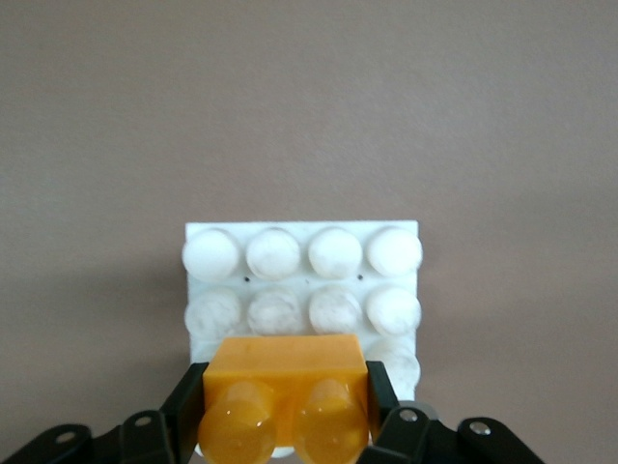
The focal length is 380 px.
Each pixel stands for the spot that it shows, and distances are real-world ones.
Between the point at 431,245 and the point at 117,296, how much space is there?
0.590 ft

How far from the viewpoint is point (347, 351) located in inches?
6.09

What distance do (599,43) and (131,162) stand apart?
0.271 meters

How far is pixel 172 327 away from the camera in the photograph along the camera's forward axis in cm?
21.1

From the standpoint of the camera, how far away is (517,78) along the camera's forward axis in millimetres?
211

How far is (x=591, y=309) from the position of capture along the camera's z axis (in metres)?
0.224

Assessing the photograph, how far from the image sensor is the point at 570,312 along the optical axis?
22.4cm

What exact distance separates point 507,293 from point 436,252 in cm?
5.0

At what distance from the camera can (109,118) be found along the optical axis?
0.655 feet

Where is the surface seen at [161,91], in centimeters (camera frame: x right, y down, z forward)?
(-8.1, -7.8, 20.0)

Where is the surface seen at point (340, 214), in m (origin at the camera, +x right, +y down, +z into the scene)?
(0.016, -0.012, 0.211)

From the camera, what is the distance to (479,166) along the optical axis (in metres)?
0.213

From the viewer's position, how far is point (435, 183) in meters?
0.213

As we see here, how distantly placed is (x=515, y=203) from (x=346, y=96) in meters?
0.115

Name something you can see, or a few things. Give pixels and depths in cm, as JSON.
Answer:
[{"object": "yellow block", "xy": [285, 394], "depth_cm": 13.6}]

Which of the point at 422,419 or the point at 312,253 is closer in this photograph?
the point at 422,419

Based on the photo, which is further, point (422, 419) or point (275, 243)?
point (275, 243)
